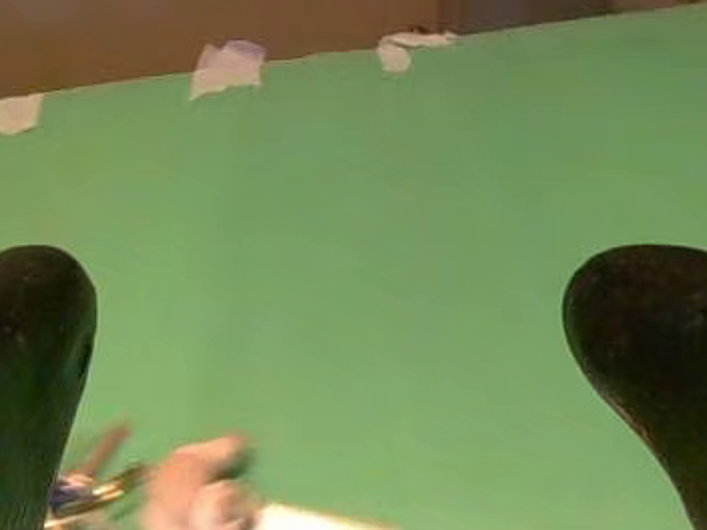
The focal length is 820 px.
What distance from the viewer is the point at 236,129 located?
0.467 m

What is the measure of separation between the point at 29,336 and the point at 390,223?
32.7 cm

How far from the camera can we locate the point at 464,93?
0.482m

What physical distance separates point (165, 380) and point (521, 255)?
17.0 centimetres

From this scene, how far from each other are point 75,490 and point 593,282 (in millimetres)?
245

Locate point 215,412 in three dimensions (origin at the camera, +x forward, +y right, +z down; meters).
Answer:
(0.323, -0.055, 0.059)

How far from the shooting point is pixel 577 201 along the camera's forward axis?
1.338 feet

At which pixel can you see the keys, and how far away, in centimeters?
[87, 494], 29.2 centimeters

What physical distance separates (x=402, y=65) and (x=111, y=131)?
184 mm

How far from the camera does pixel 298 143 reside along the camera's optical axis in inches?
17.88

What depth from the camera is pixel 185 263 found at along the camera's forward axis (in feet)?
1.269

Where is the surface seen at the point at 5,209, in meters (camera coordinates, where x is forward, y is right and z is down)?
(0.425, -0.188, -0.030)

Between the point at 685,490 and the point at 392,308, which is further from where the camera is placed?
the point at 392,308

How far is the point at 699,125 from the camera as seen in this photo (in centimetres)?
44.7

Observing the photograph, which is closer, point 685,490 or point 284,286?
point 685,490

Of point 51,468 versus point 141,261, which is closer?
point 51,468

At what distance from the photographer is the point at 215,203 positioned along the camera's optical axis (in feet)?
1.374

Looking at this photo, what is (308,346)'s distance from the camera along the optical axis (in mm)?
348
